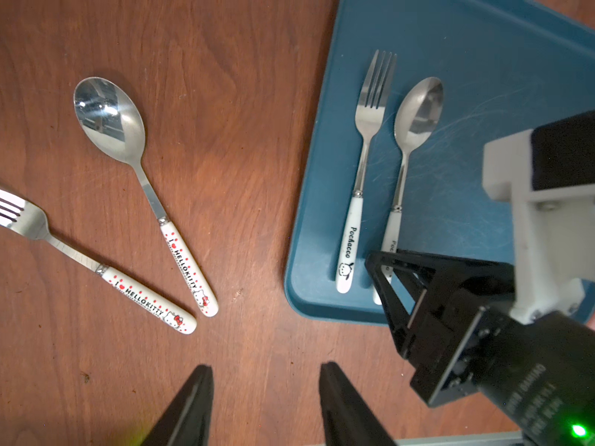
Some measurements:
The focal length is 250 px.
Give me the range from the camera to the point at (411, 90). (in centimetres) Round it. Number only.
21
I'm trying to figure out if the point at (201, 73) or the point at (518, 146) is closer to the camera. Which?
point at (518, 146)
how far away is the point at (62, 146) from the camera in this shot
(in centimetres) Round it. Number only.
15
